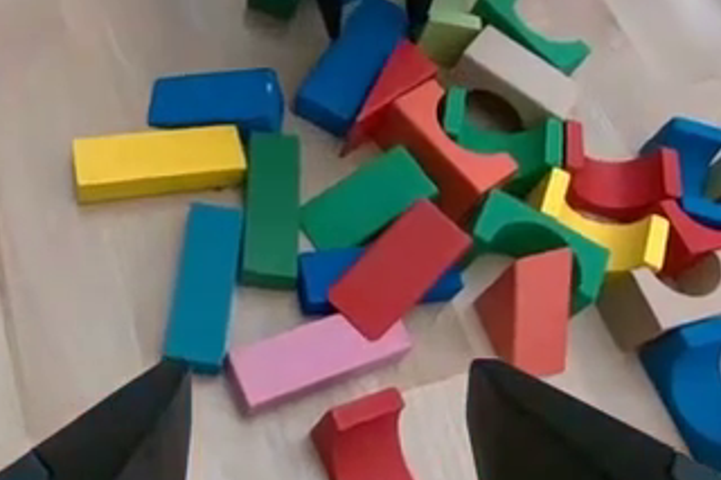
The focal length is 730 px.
Would sliding the pink bar leftward in the image start closing the horizontal gap to the blue bar block at [199, 316]?
yes
If motion from the blue bar block at [199, 316]'s position to the pink bar's position continued one more equal step, would it end up to the left or right of the pink bar?
right
In the camera image, does the red block at [420, 246] fail to be on the gripper's left?
yes
To extend this photo's scene beyond the gripper, continuing away from the red block at [420, 246], should I add canvas on the right or left edge?
left
